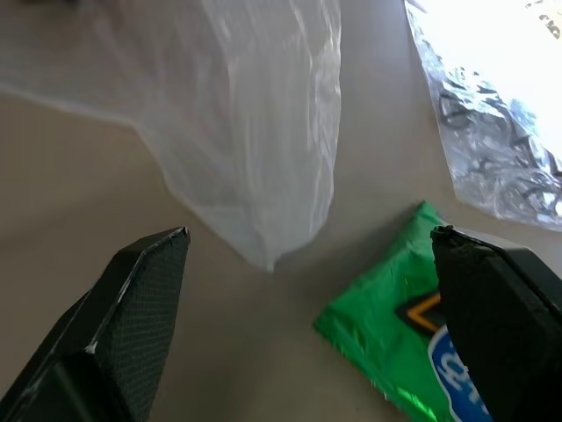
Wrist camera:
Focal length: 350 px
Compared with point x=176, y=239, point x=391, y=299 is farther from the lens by 7cm.
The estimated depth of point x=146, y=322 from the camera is 7cm.
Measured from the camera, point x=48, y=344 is 6cm away.
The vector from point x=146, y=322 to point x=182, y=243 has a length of 3cm.
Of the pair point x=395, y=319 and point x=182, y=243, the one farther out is point x=395, y=319.
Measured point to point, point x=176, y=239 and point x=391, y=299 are 11cm apart.
